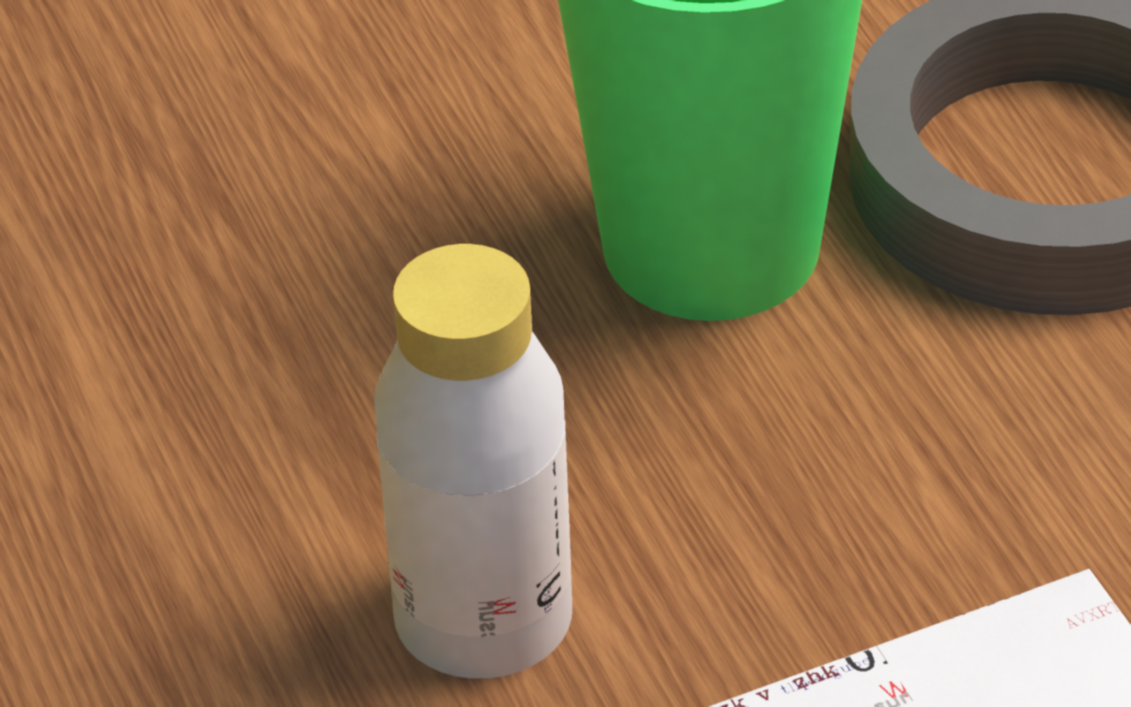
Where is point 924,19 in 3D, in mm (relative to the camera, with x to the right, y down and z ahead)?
(96, -89, 1052)

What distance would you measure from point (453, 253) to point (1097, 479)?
0.19 meters

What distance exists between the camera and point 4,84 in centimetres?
108.2

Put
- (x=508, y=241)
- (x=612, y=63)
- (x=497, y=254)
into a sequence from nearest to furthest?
1. (x=497, y=254)
2. (x=612, y=63)
3. (x=508, y=241)

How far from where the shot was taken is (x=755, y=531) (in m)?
0.95

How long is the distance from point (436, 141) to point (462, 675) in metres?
0.19

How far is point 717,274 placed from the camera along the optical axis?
0.99 metres

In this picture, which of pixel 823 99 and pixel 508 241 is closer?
pixel 823 99

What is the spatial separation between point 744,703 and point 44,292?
0.28 meters

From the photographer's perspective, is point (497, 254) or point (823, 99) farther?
point (823, 99)

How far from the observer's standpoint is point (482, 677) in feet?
3.03

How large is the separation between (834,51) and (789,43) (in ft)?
0.07

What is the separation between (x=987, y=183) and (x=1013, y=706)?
0.811ft

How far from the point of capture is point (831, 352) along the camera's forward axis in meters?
1.00

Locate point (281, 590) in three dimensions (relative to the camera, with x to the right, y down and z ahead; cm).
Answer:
(-6.8, 5.7, 94.6)

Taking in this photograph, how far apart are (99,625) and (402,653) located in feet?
0.24

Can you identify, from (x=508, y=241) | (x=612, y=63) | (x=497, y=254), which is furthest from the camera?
(x=508, y=241)

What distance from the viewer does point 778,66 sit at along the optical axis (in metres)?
0.94

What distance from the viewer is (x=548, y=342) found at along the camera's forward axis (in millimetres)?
1004

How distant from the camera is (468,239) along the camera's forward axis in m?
1.03

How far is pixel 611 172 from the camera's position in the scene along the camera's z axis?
38.62 inches

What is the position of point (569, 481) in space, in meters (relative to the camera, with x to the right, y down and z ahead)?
(0.001, 0.031, 0.969)
